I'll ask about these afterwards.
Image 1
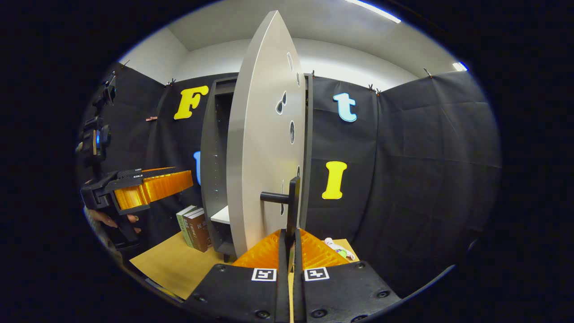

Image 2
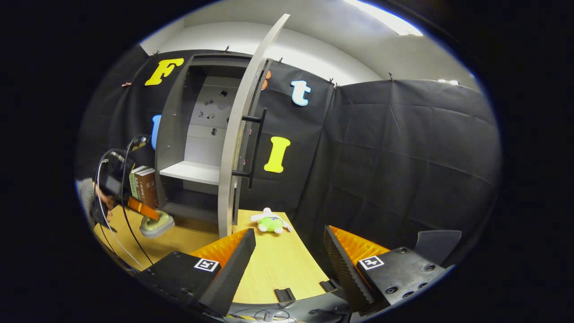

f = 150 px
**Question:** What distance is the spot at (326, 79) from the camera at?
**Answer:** 1115 millimeters

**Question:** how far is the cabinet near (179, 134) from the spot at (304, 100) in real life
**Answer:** 938 millimeters

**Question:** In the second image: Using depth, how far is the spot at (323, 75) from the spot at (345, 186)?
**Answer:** 1169 millimeters

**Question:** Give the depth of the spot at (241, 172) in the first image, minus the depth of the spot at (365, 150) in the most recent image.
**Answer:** -740 millimeters

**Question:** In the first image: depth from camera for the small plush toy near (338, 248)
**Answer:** 571 millimeters

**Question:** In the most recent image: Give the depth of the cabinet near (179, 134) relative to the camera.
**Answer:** 537 millimeters

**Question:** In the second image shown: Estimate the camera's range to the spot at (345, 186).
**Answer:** 931 millimeters

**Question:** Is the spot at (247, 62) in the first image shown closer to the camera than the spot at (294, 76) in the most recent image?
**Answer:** Yes

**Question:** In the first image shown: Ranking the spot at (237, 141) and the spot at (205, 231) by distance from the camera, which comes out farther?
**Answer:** The spot at (205, 231)

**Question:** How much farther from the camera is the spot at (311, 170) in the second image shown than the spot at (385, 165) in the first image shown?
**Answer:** 347 millimeters

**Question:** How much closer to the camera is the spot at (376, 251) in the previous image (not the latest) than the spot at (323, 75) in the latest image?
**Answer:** 332 millimeters

